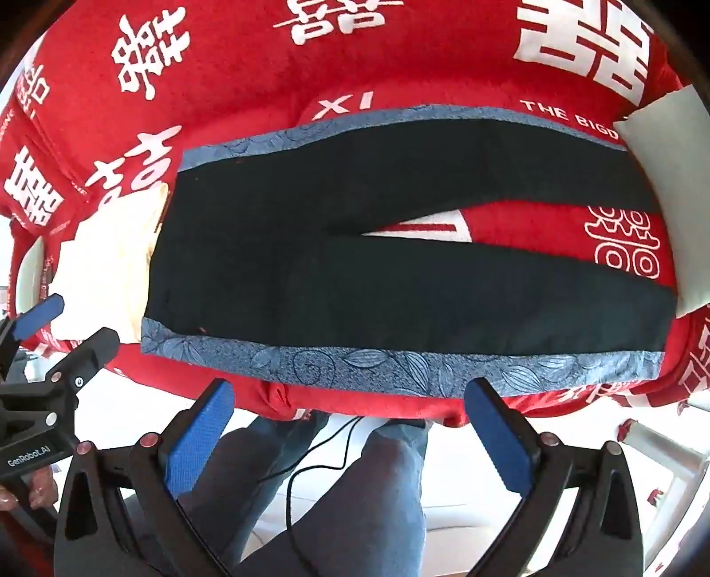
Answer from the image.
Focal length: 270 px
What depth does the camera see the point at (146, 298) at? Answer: 36.0 cm
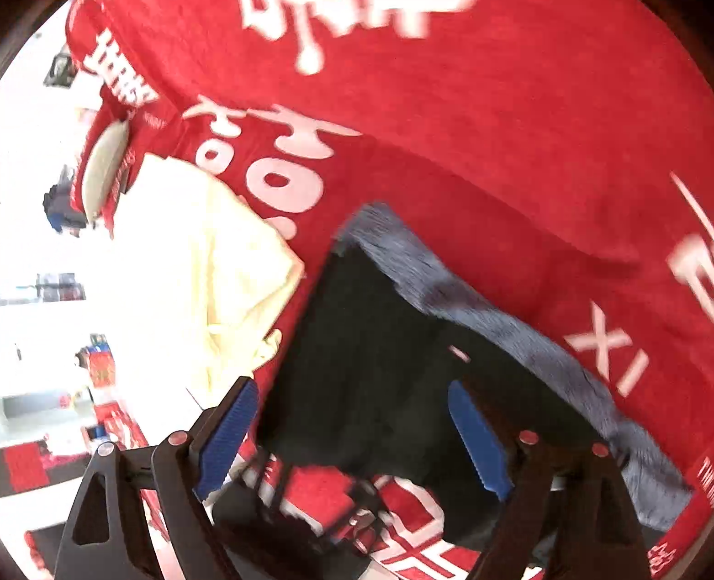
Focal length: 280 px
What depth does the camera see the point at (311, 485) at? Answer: 29.4 cm
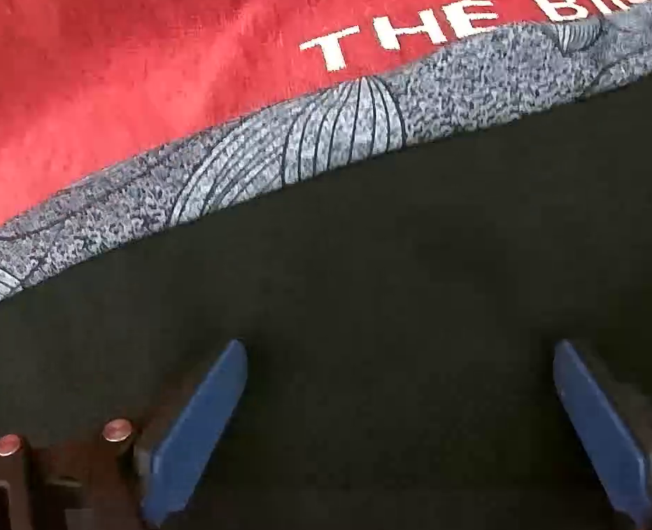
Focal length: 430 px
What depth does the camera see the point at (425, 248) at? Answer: 11.4 cm
